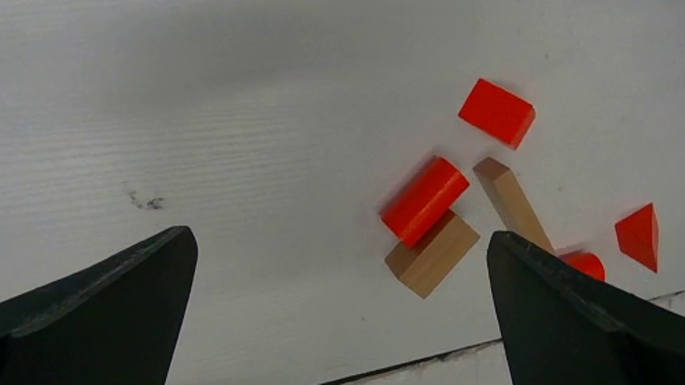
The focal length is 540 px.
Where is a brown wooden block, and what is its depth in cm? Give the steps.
Position in the image: (419, 267)
Opposite edges: (402, 282), (459, 218)
Span in pixels = sqrt((459 - 402)^2 + (282 - 218)^2) = 86 px
Real span: about 4.8 cm
Depth = focal length * real span / span in pixels = 540 * 4.8 / 86 = 30.1 cm
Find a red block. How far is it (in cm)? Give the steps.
Position in the image: (417, 208)
Opposite edges: (395, 232), (456, 167)
Span in pixels = sqrt((456 - 395)^2 + (232 - 167)^2) = 89 px
Real span: about 4.9 cm
Depth = focal length * real span / span in pixels = 540 * 4.9 / 89 = 29.7 cm
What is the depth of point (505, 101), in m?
0.303
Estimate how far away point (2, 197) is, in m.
0.249
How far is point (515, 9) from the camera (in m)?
0.300
